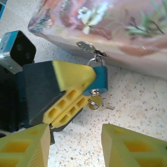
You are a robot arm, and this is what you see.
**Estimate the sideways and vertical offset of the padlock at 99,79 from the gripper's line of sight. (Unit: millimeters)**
right: 22 mm and up: 7 mm

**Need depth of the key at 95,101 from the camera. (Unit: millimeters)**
137 mm

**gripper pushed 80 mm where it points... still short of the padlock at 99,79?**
no

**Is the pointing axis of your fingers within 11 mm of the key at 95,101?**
no

